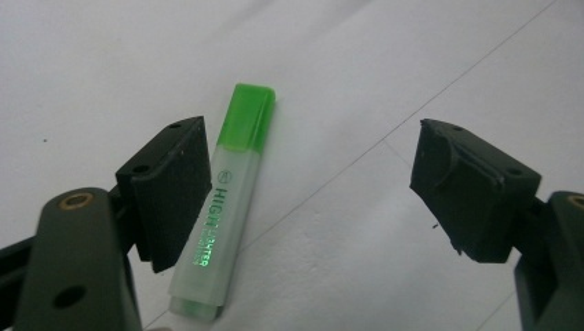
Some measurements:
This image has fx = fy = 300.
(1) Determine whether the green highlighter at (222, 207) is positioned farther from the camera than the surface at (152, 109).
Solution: No
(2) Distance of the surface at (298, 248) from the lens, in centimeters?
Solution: 14.8
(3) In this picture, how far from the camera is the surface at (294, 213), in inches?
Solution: 6.1
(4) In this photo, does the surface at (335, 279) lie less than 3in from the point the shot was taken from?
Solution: No
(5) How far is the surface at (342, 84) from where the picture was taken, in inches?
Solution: 7.1
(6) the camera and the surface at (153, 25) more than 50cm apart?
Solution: No
